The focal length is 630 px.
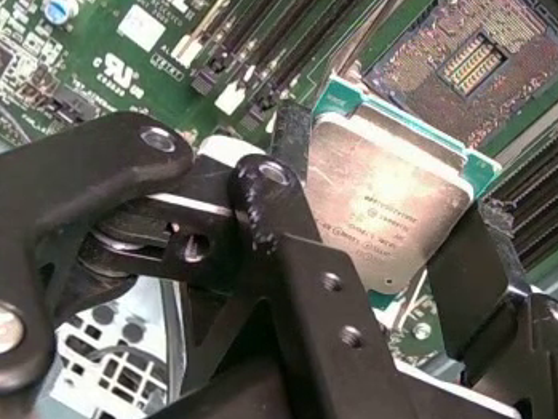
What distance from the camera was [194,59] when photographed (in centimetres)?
22.8

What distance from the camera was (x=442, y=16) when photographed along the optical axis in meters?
0.210

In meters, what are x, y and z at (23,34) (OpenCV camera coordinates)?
(-0.091, -0.063, 0.236)

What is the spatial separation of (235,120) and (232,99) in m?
0.024

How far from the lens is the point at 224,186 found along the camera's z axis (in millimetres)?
118

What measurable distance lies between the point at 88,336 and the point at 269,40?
157 millimetres

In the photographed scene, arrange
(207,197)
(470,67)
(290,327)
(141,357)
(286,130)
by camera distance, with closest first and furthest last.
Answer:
(290,327), (207,197), (286,130), (470,67), (141,357)

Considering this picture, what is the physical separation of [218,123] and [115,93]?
39 mm

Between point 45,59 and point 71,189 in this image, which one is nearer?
point 71,189

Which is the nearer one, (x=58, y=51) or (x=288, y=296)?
(x=288, y=296)

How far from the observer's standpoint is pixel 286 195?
0.363 ft

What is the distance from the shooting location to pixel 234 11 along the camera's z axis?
0.714 ft

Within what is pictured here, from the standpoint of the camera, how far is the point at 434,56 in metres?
0.217

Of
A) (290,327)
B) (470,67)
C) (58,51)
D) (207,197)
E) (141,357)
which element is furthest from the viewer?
(141,357)

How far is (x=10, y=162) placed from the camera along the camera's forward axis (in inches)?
3.55

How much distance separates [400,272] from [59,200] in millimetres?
91

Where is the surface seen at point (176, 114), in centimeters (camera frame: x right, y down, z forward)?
(-3.8, -3.6, 24.4)

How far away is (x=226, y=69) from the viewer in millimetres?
225

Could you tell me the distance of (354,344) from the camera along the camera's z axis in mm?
80

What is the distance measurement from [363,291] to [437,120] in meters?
0.152

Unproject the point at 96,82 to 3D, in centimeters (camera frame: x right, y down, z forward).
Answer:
(-6.7, -4.7, 24.1)

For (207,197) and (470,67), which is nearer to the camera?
(207,197)

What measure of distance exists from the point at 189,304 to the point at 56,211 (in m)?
0.040
